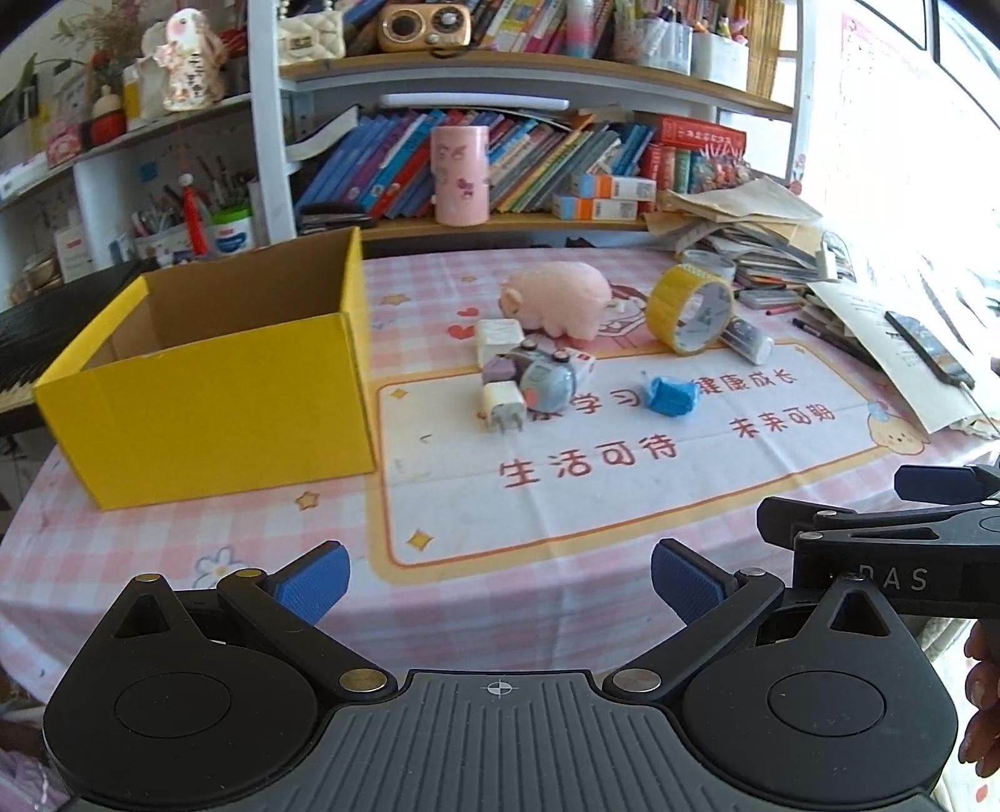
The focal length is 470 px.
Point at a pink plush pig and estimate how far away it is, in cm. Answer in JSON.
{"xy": [554, 297], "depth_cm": 42.5}
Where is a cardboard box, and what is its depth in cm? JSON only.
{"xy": [224, 376], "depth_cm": 23.2}
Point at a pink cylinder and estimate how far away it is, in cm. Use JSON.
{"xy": [460, 162], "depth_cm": 61.3}
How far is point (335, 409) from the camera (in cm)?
26.9
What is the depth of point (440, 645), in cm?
25.1
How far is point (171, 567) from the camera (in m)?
0.23
